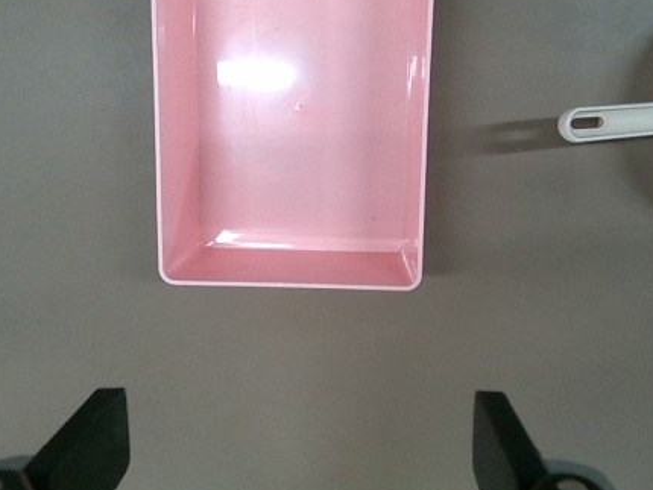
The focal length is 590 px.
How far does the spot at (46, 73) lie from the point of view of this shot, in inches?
23.8
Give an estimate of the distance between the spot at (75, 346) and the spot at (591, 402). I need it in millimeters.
576
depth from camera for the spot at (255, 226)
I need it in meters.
0.631
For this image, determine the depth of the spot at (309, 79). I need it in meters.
0.594
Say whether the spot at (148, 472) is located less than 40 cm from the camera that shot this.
No.
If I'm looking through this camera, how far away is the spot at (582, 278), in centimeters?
62.7
